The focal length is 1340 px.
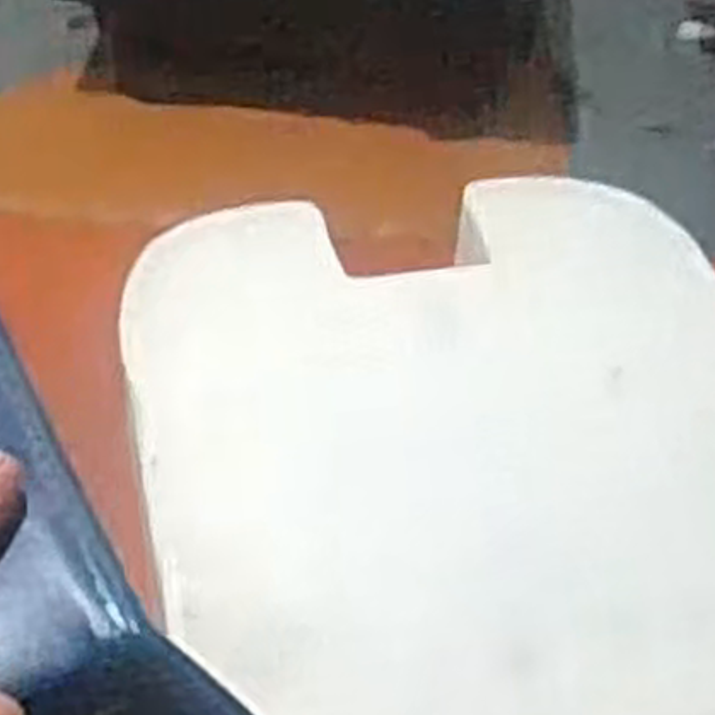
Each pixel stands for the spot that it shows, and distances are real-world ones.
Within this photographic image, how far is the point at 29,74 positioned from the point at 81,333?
14.64 inches

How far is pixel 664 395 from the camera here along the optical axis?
1017 mm

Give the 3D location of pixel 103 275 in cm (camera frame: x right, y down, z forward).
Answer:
(-23.9, -7.8, 126.2)

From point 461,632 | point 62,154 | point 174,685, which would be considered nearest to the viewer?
point 174,685

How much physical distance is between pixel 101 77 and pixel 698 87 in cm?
65.7

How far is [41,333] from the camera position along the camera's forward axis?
1216 millimetres

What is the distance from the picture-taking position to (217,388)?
98.0 centimetres

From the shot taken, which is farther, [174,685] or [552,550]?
[552,550]

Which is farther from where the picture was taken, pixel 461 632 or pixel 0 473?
pixel 461 632

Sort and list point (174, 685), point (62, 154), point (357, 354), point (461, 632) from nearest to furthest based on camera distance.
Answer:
1. point (174, 685)
2. point (461, 632)
3. point (357, 354)
4. point (62, 154)

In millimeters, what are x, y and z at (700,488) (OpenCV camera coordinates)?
(234, 88, 932)

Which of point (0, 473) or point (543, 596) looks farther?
point (543, 596)

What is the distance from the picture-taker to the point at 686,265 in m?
1.13

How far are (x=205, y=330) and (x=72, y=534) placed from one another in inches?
26.27

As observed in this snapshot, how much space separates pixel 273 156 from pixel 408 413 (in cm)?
49.1

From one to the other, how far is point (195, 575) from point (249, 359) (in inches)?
7.47

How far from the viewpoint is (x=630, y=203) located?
1167 millimetres

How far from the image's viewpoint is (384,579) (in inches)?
34.23

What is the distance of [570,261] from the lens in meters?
1.11

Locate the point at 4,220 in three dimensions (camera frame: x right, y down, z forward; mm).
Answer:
(-341, -132, 1291)

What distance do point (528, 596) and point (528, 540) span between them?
0.04 metres

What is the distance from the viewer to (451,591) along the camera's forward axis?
0.86 metres

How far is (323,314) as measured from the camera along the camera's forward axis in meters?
1.02
